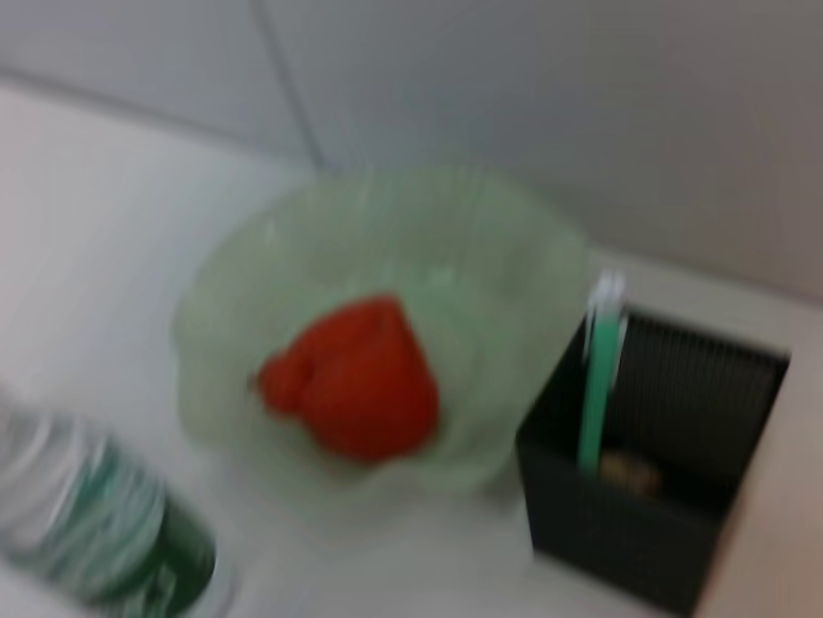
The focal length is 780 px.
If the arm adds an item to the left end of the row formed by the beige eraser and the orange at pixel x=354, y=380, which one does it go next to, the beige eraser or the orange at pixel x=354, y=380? the orange
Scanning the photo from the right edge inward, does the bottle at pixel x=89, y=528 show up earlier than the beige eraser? no
